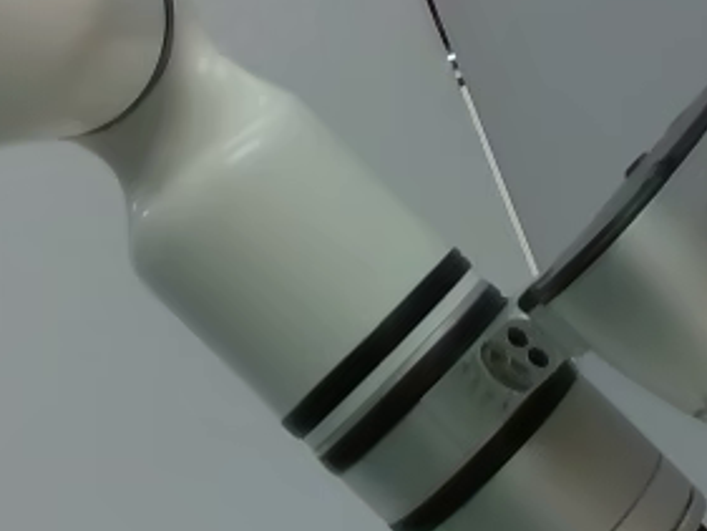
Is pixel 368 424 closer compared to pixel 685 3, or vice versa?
pixel 368 424

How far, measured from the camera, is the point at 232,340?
13.86 inches

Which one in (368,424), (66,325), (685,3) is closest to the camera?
(368,424)

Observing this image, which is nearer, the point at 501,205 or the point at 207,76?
the point at 207,76

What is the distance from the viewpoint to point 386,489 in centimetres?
34.6

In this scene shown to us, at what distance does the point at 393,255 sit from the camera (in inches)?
13.80

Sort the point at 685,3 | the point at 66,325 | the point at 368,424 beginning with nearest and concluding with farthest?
the point at 368,424
the point at 685,3
the point at 66,325

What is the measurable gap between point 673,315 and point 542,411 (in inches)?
1.49

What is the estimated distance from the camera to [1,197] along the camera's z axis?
87.1 cm

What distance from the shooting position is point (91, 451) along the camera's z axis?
858 millimetres

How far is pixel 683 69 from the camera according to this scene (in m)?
0.79

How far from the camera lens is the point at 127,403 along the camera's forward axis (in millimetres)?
868

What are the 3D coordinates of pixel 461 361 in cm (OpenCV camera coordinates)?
(2.4, 2.1, 33.9)

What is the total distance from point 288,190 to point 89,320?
0.54m

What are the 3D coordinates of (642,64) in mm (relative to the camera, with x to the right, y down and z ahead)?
(154, -107, 812)

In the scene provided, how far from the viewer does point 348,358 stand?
0.34 m

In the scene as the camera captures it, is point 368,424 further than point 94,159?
No

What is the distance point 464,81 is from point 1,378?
13.35 inches

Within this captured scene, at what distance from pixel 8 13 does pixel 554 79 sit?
0.59m

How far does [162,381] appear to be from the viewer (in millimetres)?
876

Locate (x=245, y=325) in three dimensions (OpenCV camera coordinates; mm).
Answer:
(-25, 14, 348)

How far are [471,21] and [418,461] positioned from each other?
63.3 centimetres
